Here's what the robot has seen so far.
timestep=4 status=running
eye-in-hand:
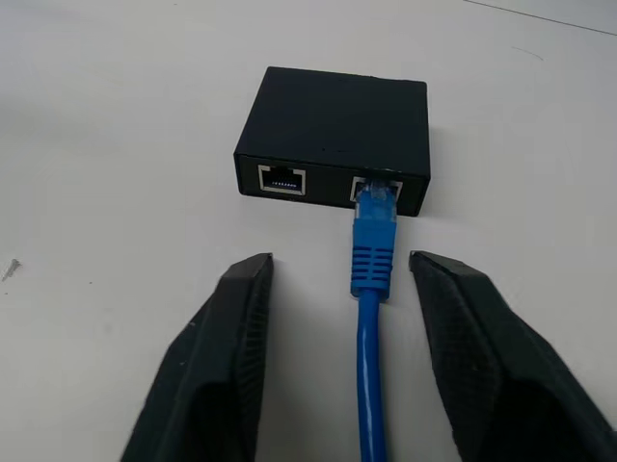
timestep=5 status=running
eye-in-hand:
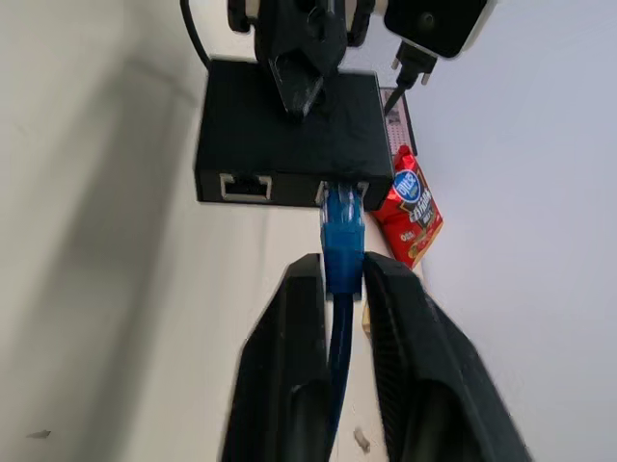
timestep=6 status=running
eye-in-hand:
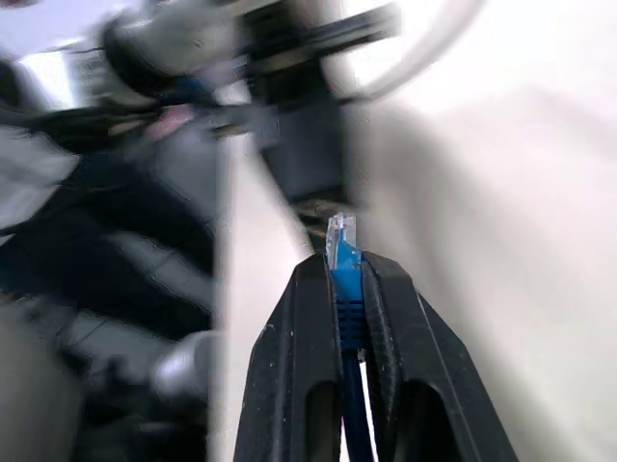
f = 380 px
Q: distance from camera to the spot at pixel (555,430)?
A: Around 13.9 cm.
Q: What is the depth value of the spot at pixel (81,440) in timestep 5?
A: I'd estimate 14.1 cm.
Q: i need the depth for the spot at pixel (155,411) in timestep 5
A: It's roughly 17.2 cm from the lens.
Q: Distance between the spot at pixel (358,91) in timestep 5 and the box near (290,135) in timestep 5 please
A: About 3.4 cm apart.
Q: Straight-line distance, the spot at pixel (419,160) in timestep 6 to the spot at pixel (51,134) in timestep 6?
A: ~25.9 cm
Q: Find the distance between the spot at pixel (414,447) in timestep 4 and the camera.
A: Estimated at 8.0 cm.
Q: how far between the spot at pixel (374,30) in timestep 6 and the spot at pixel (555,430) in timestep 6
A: They're about 17.2 cm apart.
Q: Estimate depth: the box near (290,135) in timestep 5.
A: I'd say 11.4 cm.
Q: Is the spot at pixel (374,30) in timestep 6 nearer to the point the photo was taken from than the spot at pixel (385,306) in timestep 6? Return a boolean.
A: False
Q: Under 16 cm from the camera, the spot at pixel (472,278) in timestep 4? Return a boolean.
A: True
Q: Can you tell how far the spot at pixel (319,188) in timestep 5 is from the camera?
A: I'd say 11.5 cm.
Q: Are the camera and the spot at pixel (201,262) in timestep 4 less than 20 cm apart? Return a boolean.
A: True
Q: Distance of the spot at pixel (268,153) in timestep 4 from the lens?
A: 10.9 cm, roughly.
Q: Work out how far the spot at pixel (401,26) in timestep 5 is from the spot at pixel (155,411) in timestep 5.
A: Looks like 20.8 cm.
